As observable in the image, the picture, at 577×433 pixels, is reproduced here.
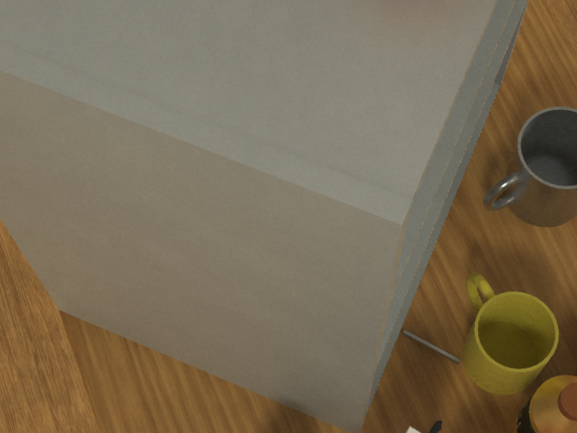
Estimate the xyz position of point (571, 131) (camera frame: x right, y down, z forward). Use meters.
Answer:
(0.274, -0.083, 1.176)

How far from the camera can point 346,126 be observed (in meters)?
0.641

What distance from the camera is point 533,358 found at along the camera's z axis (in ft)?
3.779

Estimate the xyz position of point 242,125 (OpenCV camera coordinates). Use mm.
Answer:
(-24, -49, 642)

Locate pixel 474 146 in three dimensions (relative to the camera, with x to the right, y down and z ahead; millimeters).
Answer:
(187, -71, 1222)

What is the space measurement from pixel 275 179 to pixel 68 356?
1366mm

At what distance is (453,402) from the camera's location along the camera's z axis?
114.1cm

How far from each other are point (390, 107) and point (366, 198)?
0.177 ft

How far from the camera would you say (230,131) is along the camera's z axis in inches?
25.22

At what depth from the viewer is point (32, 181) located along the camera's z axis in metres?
0.822

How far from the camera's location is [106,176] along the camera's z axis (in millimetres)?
745

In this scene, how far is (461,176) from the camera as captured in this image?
1210 mm

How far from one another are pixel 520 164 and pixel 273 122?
0.536 meters

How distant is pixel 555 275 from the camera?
1186 mm

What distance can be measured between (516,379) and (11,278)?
3.662ft

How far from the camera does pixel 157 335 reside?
109.8 centimetres
